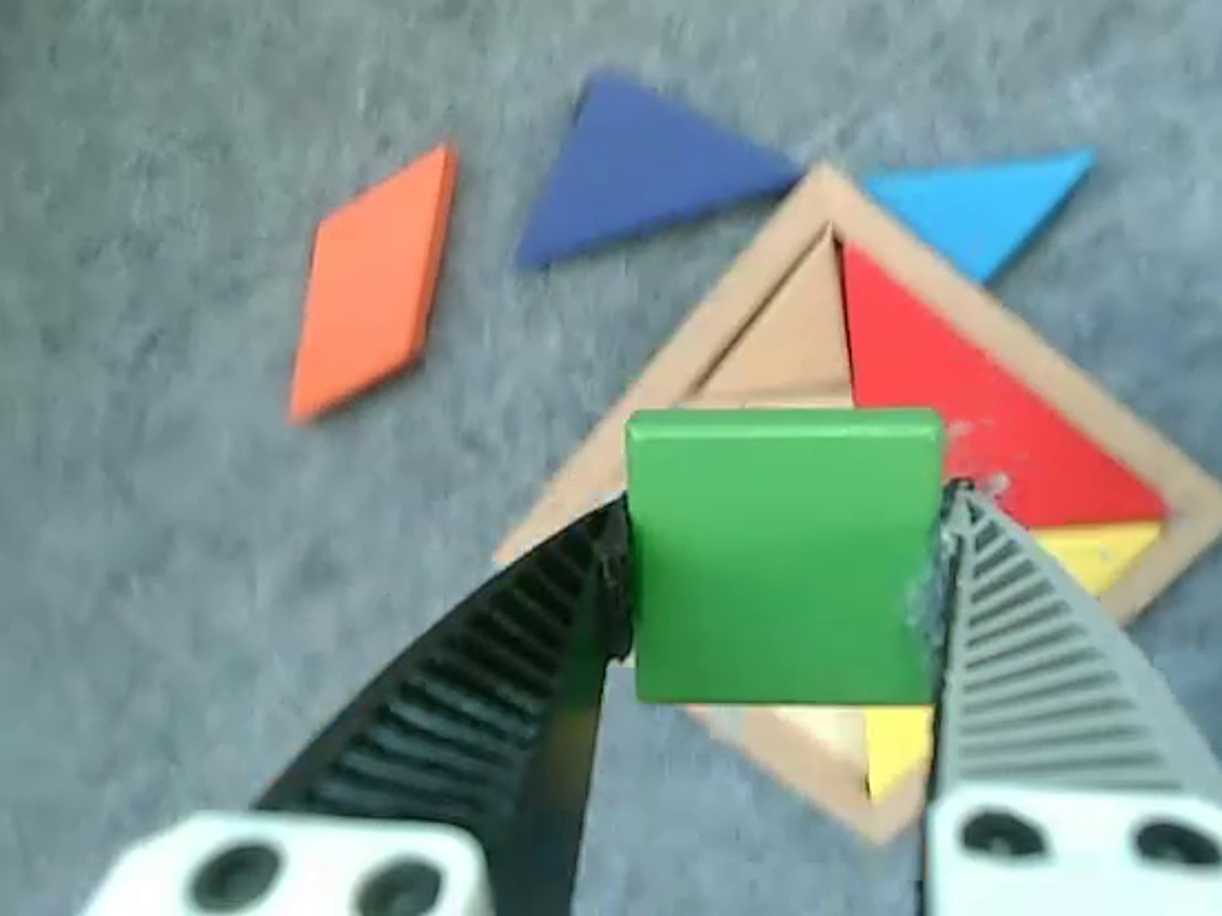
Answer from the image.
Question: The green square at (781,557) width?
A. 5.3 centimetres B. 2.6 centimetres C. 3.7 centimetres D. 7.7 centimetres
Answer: C

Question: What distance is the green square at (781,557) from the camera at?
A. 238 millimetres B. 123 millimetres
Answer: B

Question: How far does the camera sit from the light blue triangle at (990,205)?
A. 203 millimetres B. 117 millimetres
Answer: A

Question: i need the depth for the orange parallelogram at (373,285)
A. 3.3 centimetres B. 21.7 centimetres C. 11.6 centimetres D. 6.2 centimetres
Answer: B

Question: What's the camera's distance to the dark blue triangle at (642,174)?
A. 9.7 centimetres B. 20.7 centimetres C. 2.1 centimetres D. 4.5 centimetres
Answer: B

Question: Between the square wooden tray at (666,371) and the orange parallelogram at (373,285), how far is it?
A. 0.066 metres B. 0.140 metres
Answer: A

